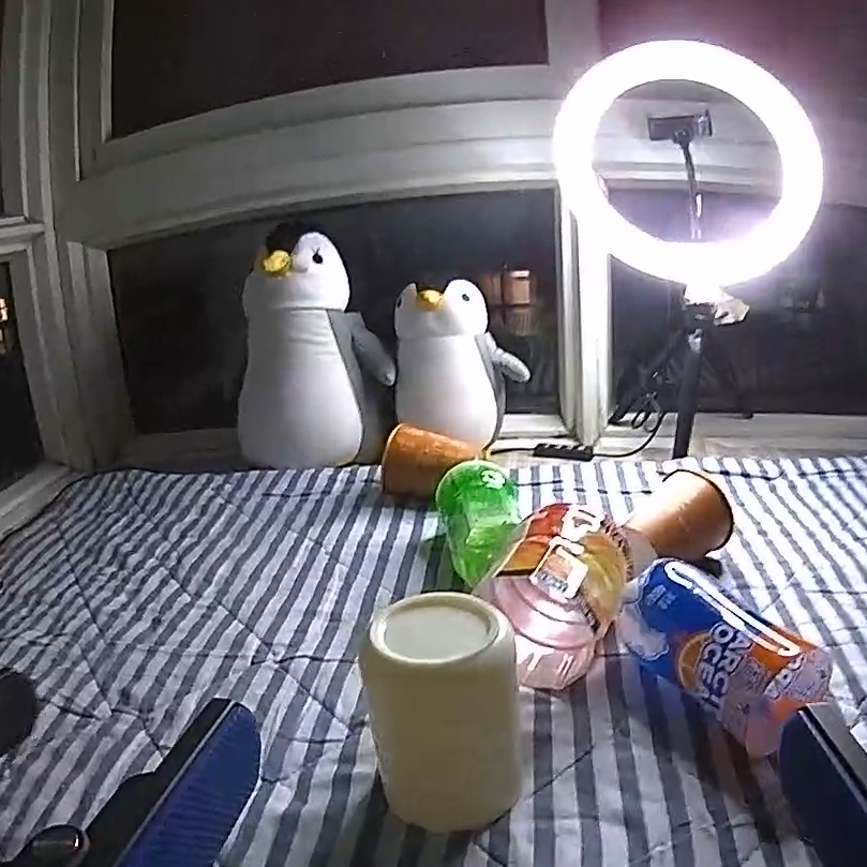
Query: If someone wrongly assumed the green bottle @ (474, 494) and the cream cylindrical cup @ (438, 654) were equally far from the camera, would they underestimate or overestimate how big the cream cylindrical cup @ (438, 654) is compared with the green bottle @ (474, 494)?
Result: overestimate
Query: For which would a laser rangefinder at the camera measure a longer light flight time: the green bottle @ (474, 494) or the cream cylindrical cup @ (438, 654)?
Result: the green bottle
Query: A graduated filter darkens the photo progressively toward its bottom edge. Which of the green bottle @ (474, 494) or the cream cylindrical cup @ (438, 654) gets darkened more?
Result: the cream cylindrical cup
